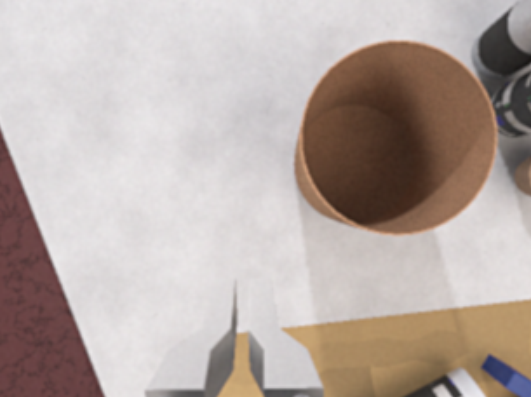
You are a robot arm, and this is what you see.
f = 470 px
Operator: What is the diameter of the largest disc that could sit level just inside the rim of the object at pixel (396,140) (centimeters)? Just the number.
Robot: 12
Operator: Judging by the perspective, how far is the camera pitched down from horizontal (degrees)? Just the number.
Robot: 88
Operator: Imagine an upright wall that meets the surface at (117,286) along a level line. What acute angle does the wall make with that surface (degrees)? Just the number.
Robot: 90
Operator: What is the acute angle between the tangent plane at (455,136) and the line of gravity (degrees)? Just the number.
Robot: 0
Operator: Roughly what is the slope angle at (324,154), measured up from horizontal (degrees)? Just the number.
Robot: 0
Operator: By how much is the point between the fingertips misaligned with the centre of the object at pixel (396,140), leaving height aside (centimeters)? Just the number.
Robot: 11
